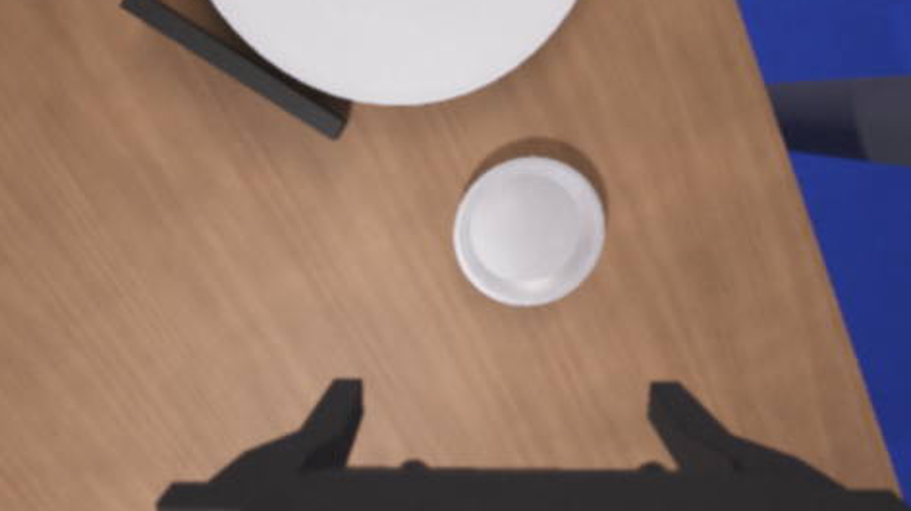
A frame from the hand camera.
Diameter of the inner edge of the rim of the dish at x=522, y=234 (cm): 8.4
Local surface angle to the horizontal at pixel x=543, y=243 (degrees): 0
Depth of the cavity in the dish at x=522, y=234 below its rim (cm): 1.1
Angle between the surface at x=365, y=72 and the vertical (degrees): 69
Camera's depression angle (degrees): 74
